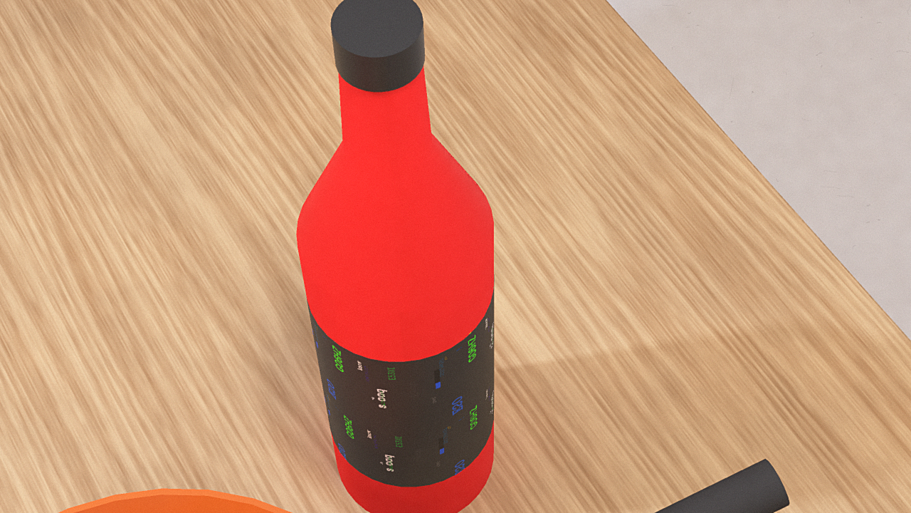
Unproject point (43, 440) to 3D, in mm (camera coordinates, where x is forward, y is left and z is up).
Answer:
(763, 201, -90)

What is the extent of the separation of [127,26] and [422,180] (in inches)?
16.38

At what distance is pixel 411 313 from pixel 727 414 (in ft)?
0.791

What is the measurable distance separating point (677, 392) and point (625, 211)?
0.365ft

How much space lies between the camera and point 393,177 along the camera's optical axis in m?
0.549

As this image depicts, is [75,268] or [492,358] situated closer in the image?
[492,358]

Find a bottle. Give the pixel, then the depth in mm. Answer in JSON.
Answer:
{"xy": [399, 281], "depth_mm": 573}

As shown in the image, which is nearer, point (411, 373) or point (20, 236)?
point (411, 373)

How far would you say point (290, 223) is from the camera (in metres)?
0.833

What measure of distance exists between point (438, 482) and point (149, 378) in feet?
0.556

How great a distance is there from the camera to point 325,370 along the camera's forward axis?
650mm

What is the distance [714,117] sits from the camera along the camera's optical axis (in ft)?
5.913

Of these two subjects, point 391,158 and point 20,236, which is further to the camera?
point 20,236

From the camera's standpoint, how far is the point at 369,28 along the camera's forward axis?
505mm

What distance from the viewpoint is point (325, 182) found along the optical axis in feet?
1.882

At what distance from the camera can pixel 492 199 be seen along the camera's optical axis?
839 millimetres

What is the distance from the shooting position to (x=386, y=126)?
0.527m

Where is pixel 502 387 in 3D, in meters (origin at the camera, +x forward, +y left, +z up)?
(0.774, -0.023, -0.065)
